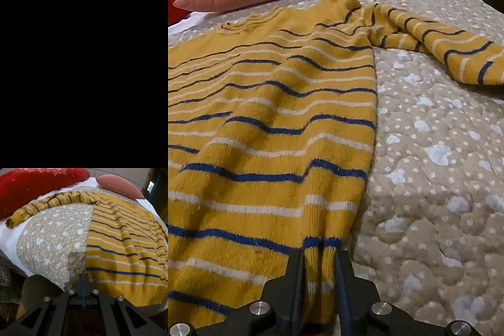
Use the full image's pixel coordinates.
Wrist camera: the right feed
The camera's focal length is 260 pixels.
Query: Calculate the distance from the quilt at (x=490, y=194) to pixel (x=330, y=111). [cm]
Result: 12
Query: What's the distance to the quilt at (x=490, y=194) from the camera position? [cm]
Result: 13
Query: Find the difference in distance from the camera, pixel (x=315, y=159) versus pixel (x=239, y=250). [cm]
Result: 3
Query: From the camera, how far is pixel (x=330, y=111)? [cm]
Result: 18
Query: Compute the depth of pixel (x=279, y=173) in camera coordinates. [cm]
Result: 15
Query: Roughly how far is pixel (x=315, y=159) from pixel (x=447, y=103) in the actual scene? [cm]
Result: 12
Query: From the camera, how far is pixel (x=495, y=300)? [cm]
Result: 10
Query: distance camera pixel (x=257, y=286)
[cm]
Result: 11
